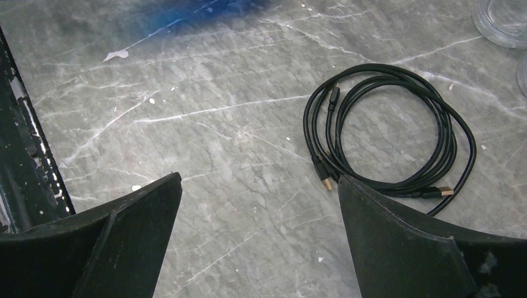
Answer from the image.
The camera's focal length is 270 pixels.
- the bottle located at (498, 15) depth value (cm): 33.0
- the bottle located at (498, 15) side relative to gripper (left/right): right
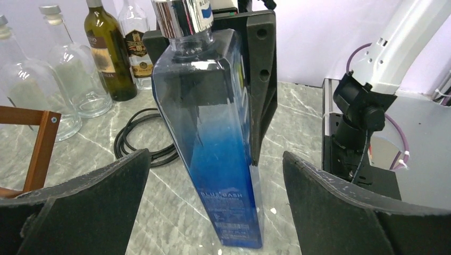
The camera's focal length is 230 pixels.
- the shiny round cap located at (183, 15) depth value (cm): 12.9
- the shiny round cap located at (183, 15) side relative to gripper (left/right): left
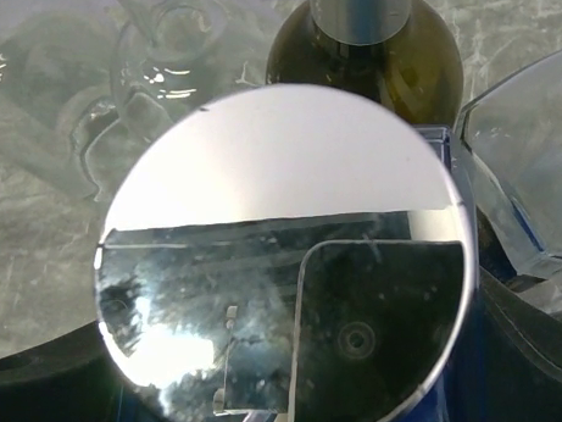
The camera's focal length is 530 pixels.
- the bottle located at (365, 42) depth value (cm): 15.3
